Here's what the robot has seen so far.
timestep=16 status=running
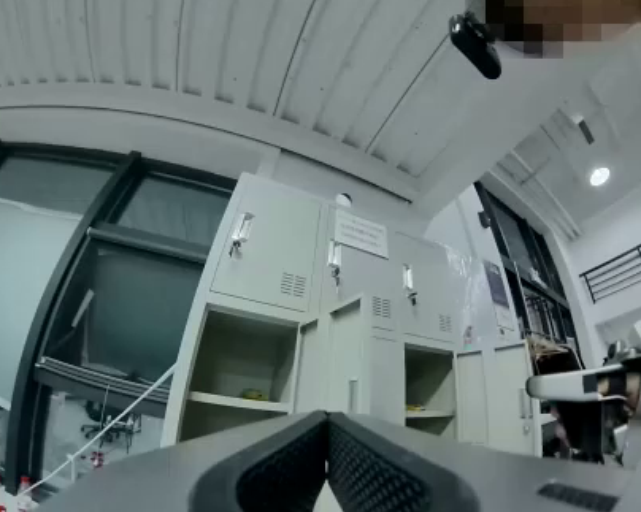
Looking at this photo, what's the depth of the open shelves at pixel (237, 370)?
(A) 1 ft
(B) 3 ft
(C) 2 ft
B
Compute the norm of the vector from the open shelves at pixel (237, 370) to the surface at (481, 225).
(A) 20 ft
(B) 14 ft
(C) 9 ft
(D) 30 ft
C
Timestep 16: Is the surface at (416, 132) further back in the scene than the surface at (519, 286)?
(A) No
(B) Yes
A
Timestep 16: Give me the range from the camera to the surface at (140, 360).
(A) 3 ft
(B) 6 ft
A
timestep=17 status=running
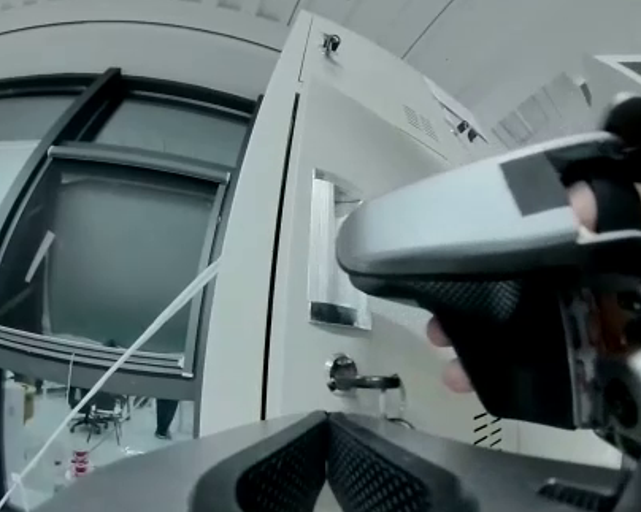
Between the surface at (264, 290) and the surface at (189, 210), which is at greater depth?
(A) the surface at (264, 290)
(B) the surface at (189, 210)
B
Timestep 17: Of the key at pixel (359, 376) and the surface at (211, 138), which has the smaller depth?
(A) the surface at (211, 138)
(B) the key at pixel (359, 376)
B
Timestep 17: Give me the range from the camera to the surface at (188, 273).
3 ft.
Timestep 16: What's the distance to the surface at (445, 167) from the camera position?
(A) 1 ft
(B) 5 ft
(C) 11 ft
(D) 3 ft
B
